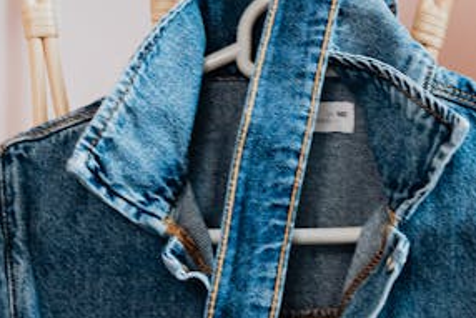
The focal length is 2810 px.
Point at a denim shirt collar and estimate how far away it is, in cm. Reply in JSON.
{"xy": [175, 79], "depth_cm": 123.0}
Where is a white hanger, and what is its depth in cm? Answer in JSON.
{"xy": [245, 52], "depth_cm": 124.3}
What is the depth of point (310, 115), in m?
1.206
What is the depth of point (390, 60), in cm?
121.2
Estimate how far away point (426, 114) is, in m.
1.186
